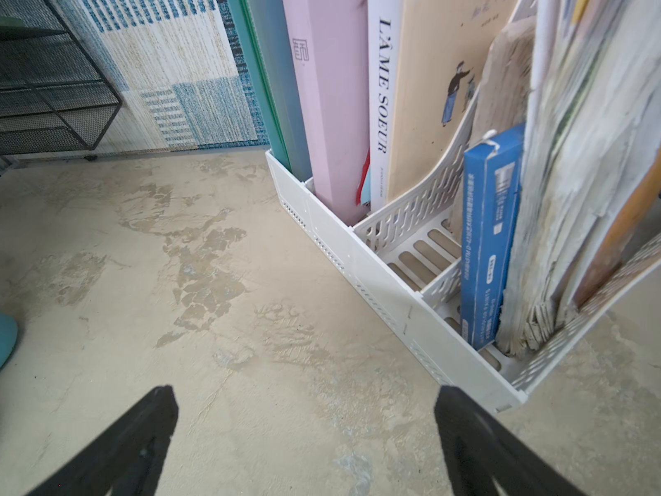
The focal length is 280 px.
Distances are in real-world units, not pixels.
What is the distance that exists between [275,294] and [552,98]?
284mm

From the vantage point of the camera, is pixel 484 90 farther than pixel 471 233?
Yes

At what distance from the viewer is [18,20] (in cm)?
36.4

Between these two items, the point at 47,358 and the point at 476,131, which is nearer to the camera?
the point at 476,131

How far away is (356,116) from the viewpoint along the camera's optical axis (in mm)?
254

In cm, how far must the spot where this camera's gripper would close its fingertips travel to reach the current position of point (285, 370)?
20.5

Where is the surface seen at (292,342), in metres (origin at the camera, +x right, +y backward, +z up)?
(-0.042, -0.301, -0.095)

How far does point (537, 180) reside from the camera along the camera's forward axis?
6.59 inches

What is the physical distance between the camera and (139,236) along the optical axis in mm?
413

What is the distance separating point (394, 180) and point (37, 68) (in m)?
0.65

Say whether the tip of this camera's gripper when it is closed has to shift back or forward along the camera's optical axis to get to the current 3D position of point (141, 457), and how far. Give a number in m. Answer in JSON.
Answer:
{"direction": "back", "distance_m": 0.019}

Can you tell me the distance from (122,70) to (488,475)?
0.65 m

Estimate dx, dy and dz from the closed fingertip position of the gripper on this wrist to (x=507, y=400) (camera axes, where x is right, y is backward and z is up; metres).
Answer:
(0.120, -0.094, -0.040)

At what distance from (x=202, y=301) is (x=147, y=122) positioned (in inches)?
15.94

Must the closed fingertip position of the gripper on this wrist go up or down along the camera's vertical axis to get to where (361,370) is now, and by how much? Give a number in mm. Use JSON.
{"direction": "down", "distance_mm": 63}

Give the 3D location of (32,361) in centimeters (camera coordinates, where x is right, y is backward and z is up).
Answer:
(-36.8, -31.0, -13.1)

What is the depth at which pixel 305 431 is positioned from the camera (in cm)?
25.5

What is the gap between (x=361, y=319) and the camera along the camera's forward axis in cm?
30.9

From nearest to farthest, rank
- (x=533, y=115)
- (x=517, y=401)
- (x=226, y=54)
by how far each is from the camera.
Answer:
(x=533, y=115)
(x=517, y=401)
(x=226, y=54)

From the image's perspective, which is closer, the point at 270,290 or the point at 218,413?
the point at 218,413

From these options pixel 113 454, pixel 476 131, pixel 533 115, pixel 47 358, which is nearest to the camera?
pixel 113 454

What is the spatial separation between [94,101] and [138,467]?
647mm

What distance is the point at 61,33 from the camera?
15.31 inches

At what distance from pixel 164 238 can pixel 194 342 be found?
18.0cm

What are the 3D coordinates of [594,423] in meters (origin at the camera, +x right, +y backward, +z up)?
(0.211, -0.247, -0.132)

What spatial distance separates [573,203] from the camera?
0.544ft

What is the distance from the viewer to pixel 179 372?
291mm
